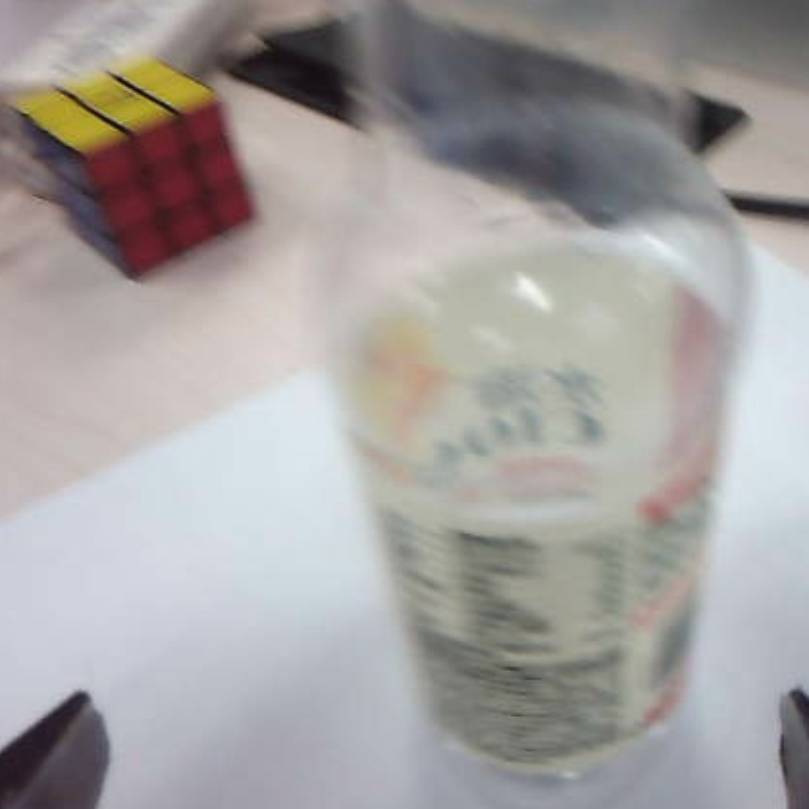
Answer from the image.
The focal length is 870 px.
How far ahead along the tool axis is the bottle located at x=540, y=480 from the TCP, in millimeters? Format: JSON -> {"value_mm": 31}
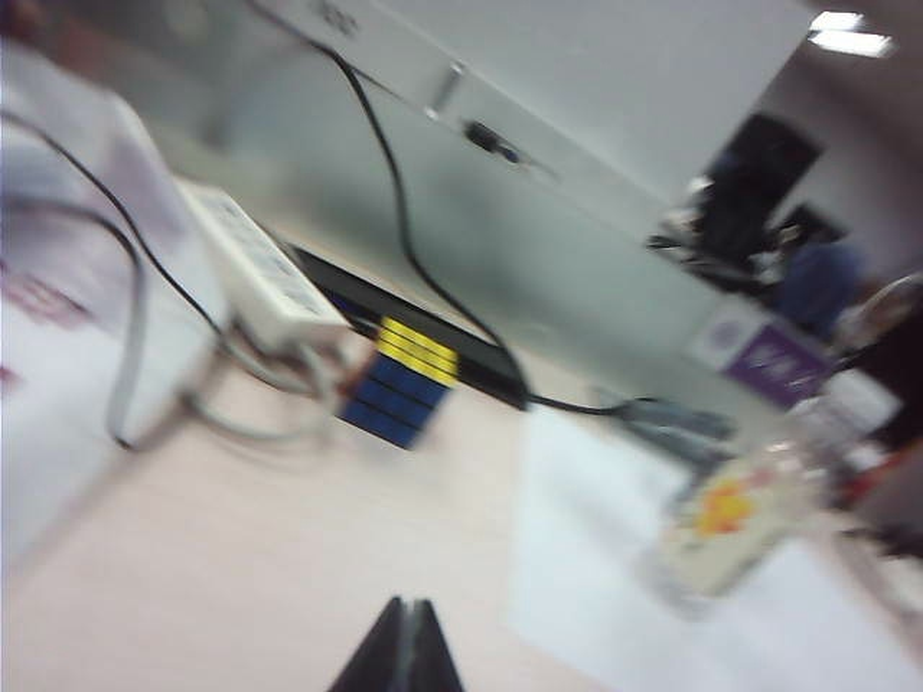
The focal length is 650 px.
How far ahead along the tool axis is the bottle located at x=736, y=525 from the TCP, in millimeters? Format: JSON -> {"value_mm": 277}
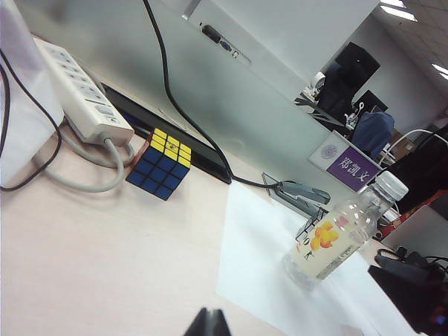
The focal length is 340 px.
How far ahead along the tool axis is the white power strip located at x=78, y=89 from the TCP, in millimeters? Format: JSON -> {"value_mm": 357}
